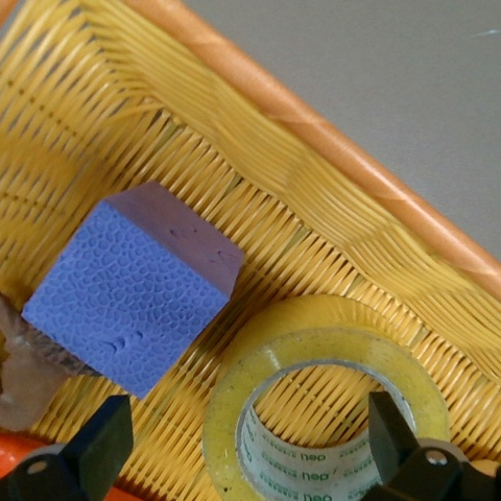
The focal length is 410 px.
If the yellow basket at (100, 98) were knocked straight sideways toward the closer of the photo's left and right edges, which edge would it head for, left or right? Format: JSON
Answer: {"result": "left"}
Which side of the frame, right or left, is free of the yellow basket at (100, 98)? Format: JSON
Answer: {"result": "right"}
